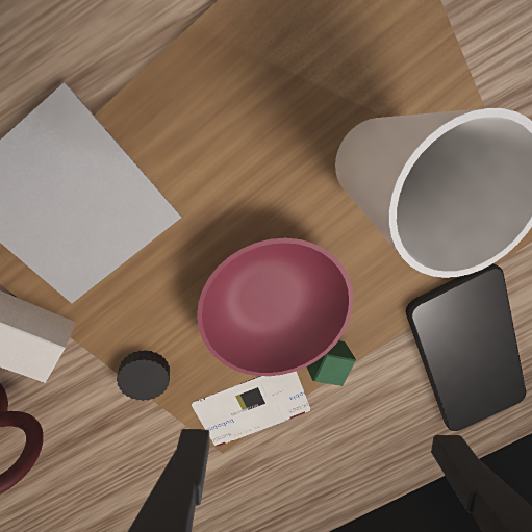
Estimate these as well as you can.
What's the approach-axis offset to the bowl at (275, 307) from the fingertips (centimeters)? 15.5 cm
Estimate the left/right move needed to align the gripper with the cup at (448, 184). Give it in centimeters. 8.4 cm right
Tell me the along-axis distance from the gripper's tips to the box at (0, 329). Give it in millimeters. 100 mm
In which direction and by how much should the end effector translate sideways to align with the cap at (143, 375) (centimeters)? 9.9 cm left
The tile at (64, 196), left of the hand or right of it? Left
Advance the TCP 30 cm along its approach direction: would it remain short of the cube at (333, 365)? No
